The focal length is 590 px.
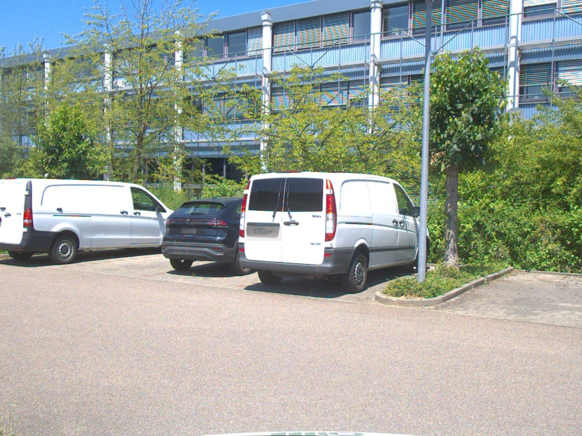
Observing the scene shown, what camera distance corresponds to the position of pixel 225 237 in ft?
36.9

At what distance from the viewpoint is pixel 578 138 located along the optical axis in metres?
13.0

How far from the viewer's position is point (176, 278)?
11221 millimetres

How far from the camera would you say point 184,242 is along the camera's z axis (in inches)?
447

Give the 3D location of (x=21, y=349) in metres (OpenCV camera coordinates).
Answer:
(-2.83, 1.32, 6.16)

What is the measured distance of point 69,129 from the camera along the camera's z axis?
15.9 meters

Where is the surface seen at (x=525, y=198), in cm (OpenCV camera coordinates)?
(566, -45, 1423)

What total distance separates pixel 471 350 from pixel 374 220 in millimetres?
4138

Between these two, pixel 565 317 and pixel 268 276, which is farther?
pixel 268 276

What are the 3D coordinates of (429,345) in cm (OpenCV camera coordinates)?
(145, 128, 619)

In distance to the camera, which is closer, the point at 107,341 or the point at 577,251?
the point at 107,341

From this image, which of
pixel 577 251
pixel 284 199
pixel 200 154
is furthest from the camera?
pixel 200 154

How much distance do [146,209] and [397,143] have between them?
8.04m

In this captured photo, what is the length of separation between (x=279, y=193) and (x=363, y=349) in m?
3.80

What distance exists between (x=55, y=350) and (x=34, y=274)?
6.29m

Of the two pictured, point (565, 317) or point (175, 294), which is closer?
point (565, 317)

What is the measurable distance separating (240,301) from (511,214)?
7096 mm

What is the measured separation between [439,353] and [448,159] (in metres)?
4.88

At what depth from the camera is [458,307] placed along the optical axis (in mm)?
8245

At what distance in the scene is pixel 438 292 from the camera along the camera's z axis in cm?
870

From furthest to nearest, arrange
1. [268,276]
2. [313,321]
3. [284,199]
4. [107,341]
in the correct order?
[268,276] → [284,199] → [313,321] → [107,341]

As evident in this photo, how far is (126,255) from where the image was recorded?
15381mm

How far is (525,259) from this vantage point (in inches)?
501
